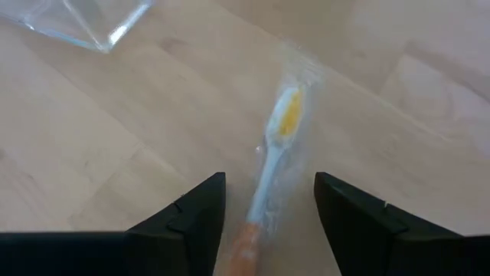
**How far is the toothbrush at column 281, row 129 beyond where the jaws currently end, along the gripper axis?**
Around 19 mm.

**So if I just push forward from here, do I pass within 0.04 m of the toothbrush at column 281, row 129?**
Yes.

